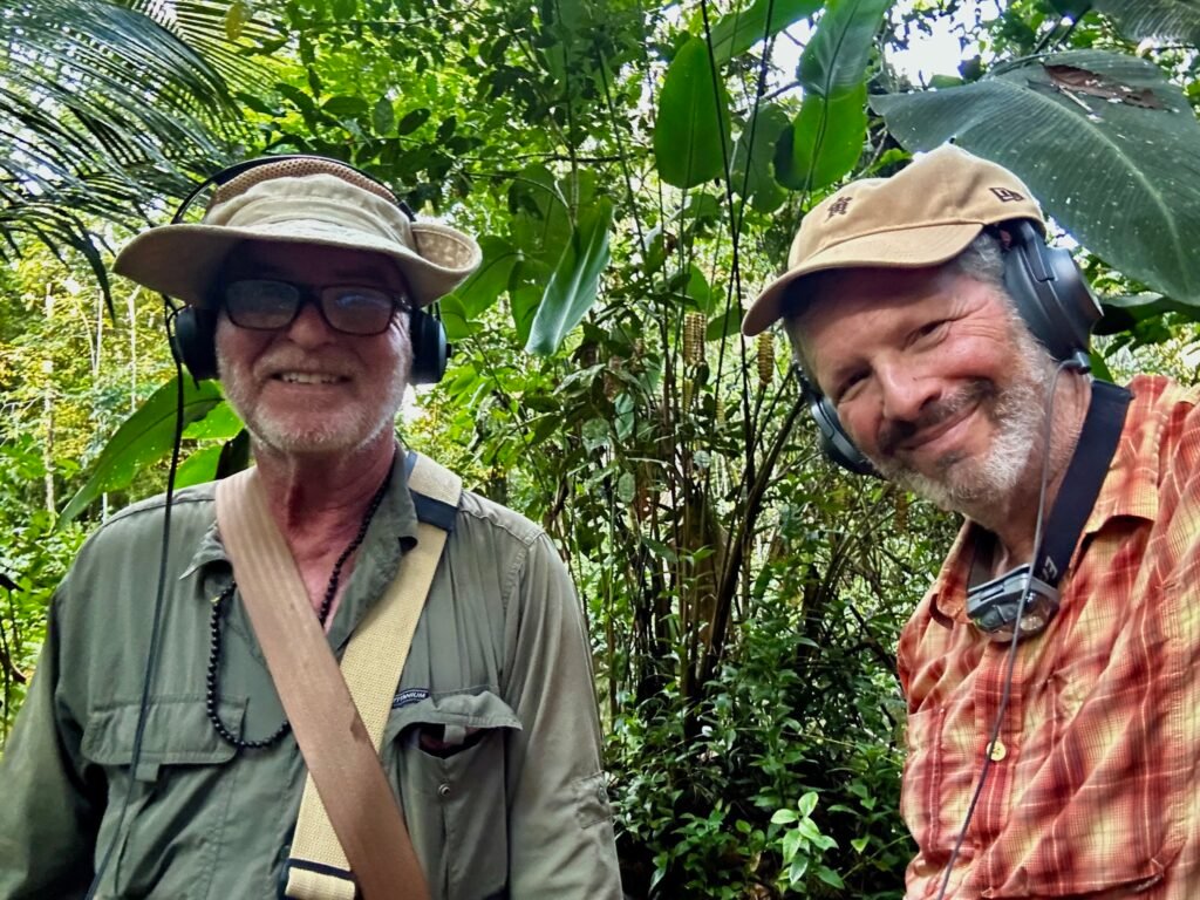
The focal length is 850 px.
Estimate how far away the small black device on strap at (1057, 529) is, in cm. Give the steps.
Edges: (1098, 380), (999, 643)
Real span ≈ 33.8 cm
Apparent span = √((1098 − 999)² + (643 − 380)²) = 281 px
Distance from the camera = focal length × real span / apparent span = 850 × 33.8 / 281 = 102.2 cm
